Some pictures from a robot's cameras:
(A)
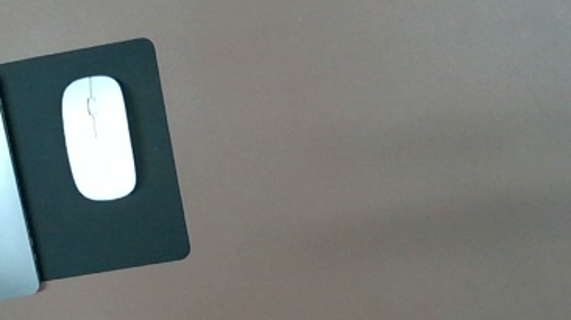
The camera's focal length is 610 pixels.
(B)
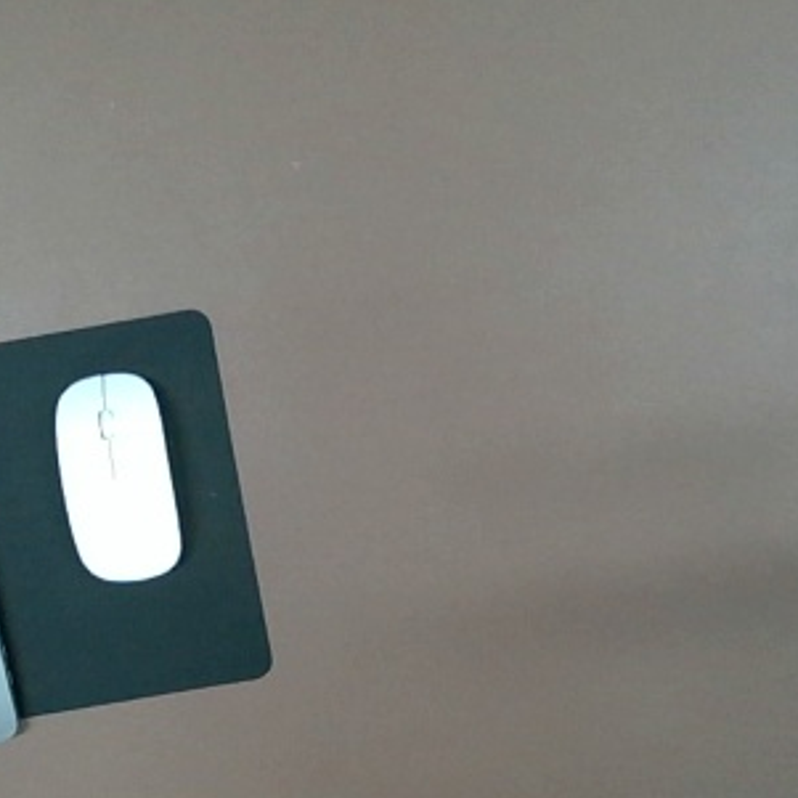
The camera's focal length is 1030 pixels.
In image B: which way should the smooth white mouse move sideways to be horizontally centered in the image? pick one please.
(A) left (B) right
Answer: (B) right
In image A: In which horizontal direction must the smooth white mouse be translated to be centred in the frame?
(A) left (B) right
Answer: (B) right
